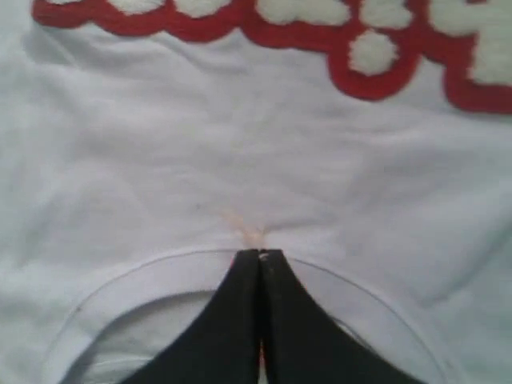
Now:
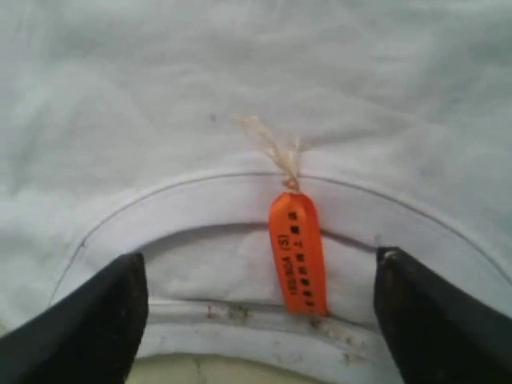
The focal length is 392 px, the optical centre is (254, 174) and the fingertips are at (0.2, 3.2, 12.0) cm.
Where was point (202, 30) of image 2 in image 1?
[196, 141]
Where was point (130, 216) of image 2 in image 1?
[122, 285]
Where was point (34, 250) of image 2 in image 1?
[34, 315]
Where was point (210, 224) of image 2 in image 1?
[189, 291]
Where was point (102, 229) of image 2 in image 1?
[96, 296]
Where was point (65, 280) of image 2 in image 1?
[60, 340]
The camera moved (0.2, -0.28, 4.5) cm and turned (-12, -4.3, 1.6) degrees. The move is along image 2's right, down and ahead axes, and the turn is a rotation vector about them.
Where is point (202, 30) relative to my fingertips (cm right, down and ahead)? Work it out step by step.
In image 1: (196, 141)
Lens distortion: small
Without the rotation = (196, 141) rotated by (12, 4.3, -1.6) degrees = (222, 57)
Parallax in y = 57 - 30 = 27 px
Pixels from centre = 57 - 174 = -117 px
Depth = (focal length * move down - pixels from centre * move ahead) / parallax = (392 * (-0.28) - (-117) * 4.5) / 27 = (-109.76 - (-526.5)) / 27 = 416.74 / 27 = 15.4 cm
Right of the camera = (x - centre x) * depth / focal length = (202 - 254) * 15.4 / 392 = -2.0 cm
Down from the camera = (y - centre y) * depth / focal length = (30 - 174) * 15.4 / 392 = -5.7 cm
From the fingertips = (right, down, depth) - fingertips = (-2.0, -5.7, 15.4) - (0.2, 3.2, 12.0) = (-2.2, -8.9, 3.4) cm
Between the fingers? no
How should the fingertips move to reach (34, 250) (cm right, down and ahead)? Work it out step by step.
In image 1: (34, 315)
Lens distortion: small
Without the rotation = (34, 315) rotated by (12, 4.3, -1.6) degrees = (84, 229)
Parallax in x = 84 - 34 = 50 px
Pixels from centre = 84 - 254 = -170 px
Depth = (focal length * move right - pixels from centre * move ahead) / parallax = (392 * 0.2 - (-170) * 4.5) / 50 = (78.4 - (-765)) / 50 = 843.4 / 50 = 16.9 cm
Right of the camera: about -9.3 cm
Down from the camera: about 3.3 cm
From the fingertips = (right, down, depth) - fingertips = (-9.3, 3.3, 16.9) - (0.2, 3.2, 12.0) = (-9.5, 0.1, 4.9) cm
Between the fingers? no
